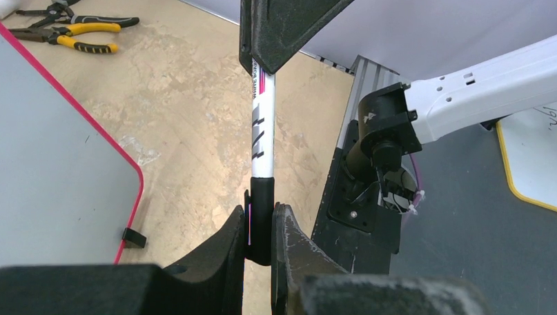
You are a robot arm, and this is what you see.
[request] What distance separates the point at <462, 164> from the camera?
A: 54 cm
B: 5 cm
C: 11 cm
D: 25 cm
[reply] A: 54 cm
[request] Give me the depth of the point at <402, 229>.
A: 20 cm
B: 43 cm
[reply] B: 43 cm
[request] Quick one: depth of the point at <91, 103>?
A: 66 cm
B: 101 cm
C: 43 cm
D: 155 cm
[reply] C: 43 cm
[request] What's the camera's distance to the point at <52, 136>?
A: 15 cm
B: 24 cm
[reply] B: 24 cm
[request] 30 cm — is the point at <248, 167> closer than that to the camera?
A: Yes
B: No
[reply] B: No
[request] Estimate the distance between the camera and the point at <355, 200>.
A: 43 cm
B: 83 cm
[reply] A: 43 cm
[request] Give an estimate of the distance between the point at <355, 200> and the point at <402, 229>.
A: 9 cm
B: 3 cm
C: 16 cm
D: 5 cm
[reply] A: 9 cm
